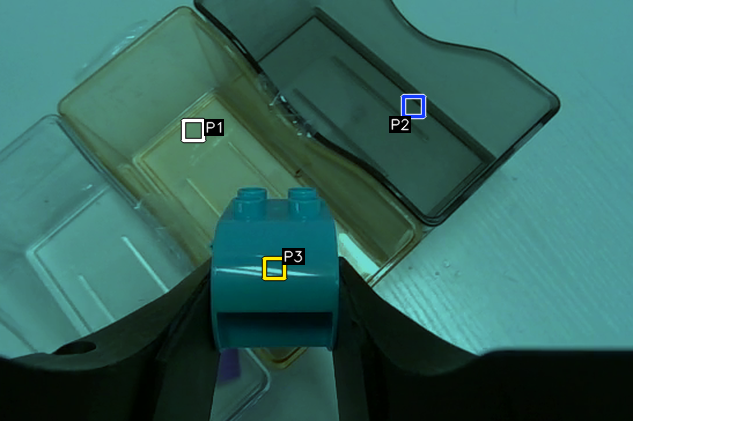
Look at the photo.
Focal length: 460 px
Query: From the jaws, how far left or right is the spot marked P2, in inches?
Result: Right by 2.9 inches
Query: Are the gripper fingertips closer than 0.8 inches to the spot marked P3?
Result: No
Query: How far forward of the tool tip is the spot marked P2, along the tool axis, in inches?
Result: 5.3 inches
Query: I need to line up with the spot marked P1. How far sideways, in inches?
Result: Left by 2.3 inches
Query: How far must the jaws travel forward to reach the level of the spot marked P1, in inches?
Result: 5.2 inches
